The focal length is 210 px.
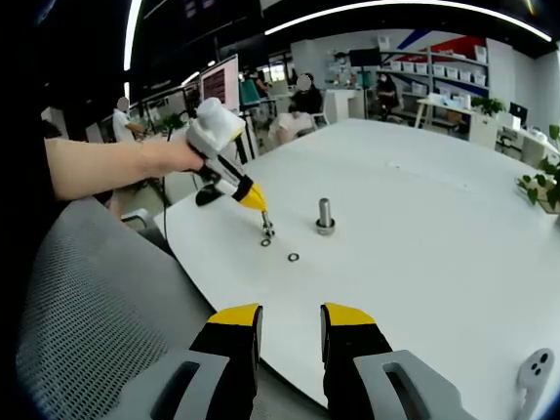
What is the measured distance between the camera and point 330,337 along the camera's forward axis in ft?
0.235

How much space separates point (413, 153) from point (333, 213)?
471 mm

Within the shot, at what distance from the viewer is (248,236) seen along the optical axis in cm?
41.5

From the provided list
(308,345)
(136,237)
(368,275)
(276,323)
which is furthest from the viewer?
(136,237)

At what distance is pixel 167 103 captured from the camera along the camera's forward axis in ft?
12.622

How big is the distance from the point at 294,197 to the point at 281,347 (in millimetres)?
351

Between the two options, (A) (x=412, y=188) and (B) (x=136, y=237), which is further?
(A) (x=412, y=188)

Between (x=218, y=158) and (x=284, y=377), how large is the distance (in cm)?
34.4

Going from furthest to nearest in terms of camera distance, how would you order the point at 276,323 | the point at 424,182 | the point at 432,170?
1. the point at 432,170
2. the point at 424,182
3. the point at 276,323

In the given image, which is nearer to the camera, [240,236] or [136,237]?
[136,237]

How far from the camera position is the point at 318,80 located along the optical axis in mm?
4571

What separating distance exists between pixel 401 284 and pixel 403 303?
0.033 meters

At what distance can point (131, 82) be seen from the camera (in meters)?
3.182

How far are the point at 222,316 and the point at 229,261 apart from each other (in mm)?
288

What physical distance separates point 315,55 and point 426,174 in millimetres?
5523

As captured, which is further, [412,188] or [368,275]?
[412,188]

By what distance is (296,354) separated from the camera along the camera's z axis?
0.211 meters

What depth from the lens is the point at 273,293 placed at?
29.5cm

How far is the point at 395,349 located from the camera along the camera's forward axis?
0.182 meters

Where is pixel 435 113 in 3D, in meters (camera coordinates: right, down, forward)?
(3.631, -2.285, 3.423)

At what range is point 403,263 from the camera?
287 millimetres

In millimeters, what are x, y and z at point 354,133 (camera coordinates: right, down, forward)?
(349, -361, 879)

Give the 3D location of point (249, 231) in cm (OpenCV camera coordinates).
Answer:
(-6.5, 4.4, 43.1)
